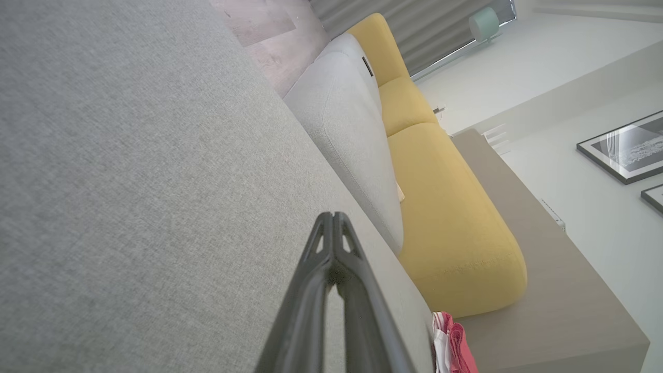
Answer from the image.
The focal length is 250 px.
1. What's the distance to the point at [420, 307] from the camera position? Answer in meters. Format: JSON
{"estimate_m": 0.579}
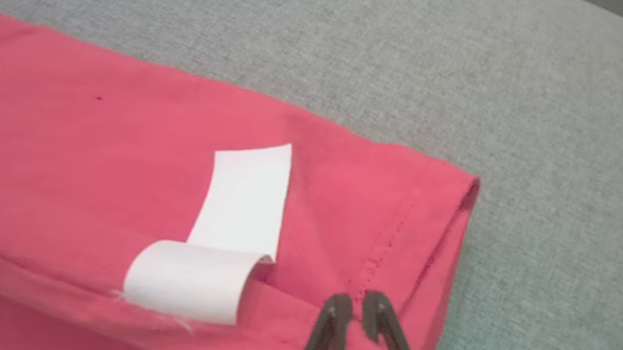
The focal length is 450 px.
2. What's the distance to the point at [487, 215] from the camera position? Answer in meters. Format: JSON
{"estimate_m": 0.163}
